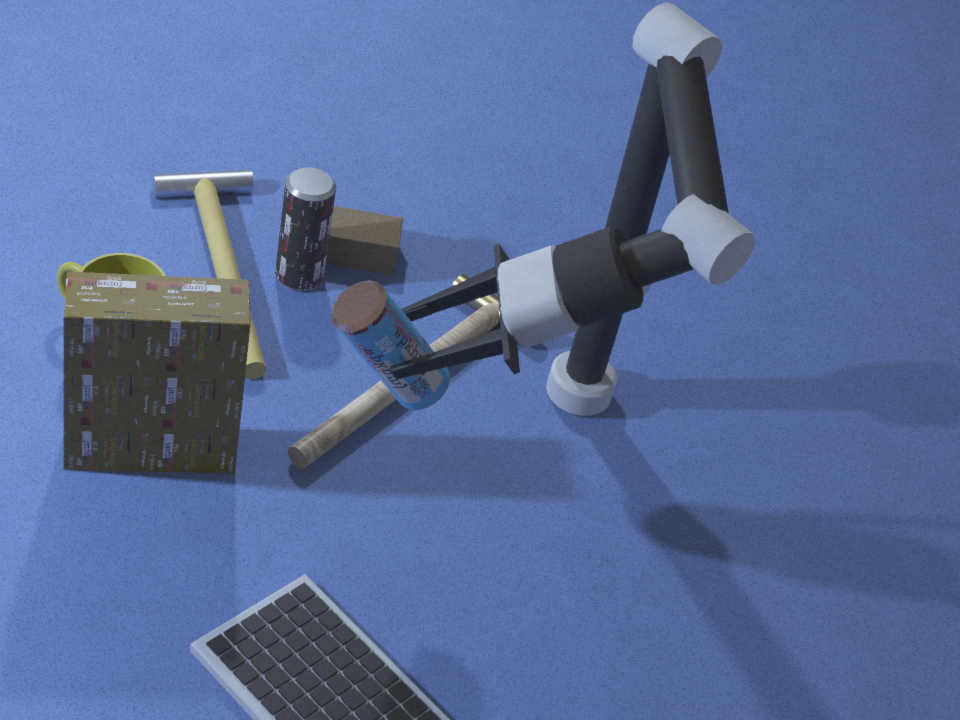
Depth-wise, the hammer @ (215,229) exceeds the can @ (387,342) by 0.40 m.
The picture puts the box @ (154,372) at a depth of 1.55 m.
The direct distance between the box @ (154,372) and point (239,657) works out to 0.27 m.
